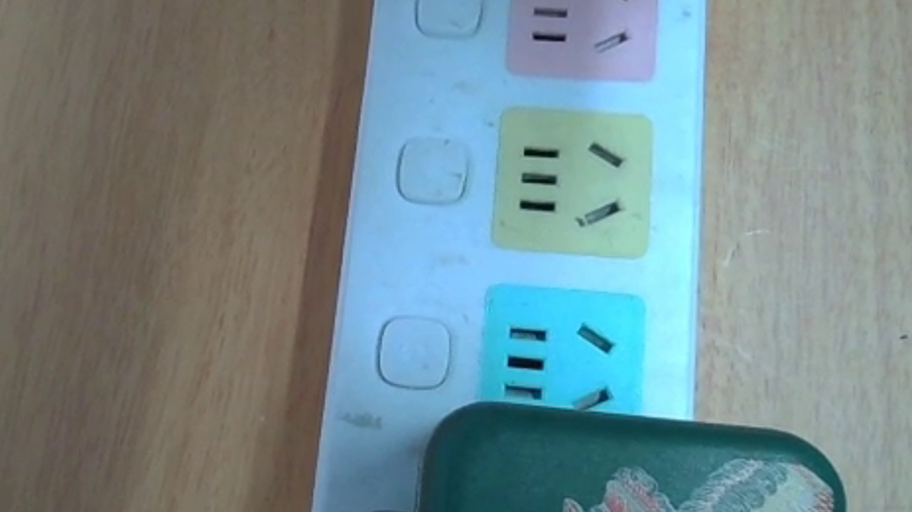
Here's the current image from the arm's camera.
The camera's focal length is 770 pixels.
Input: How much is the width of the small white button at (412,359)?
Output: ~1.5 cm
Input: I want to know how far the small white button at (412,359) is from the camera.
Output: ~16.7 cm
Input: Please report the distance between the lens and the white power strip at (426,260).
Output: ~17.1 cm
